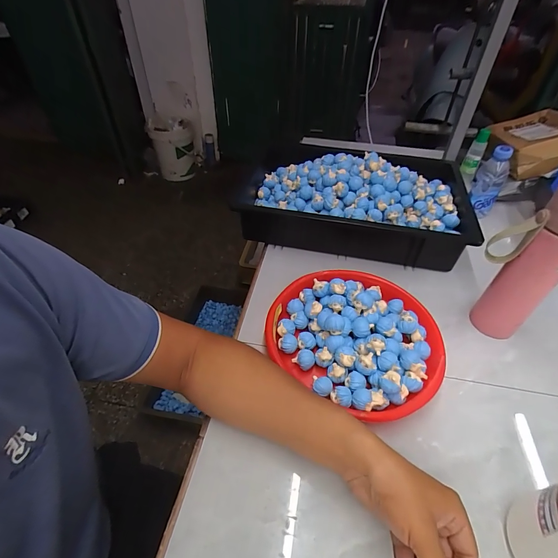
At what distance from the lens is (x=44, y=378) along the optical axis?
10.65 inches

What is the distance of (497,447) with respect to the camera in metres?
0.40

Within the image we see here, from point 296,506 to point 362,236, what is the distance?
42.1 cm

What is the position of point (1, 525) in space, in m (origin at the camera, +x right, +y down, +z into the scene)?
(-0.207, 0.184, 0.243)

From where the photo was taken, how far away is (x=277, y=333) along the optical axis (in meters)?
0.49

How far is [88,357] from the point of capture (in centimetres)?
31.7

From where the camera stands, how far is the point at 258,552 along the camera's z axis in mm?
325

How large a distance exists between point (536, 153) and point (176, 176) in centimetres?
192.5

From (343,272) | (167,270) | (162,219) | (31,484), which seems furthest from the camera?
(162,219)

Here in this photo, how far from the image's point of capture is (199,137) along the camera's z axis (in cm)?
212.5

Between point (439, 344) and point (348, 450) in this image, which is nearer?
point (348, 450)

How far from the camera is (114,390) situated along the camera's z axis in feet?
3.83

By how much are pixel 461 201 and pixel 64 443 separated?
2.431 feet

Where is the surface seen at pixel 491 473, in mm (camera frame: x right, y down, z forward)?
(248, 226, 379)

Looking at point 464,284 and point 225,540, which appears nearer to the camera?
point 225,540

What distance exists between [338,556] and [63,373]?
1.040ft

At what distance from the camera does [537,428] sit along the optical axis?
420 mm

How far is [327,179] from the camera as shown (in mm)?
627

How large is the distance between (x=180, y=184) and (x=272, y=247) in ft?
5.69

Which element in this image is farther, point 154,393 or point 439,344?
point 154,393

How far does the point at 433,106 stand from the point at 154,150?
79.28 inches

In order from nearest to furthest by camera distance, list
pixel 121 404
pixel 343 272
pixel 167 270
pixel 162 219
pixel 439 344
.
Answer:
pixel 439 344 → pixel 343 272 → pixel 121 404 → pixel 167 270 → pixel 162 219

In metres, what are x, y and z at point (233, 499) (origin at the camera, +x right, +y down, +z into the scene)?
(-0.050, 0.241, 0.356)
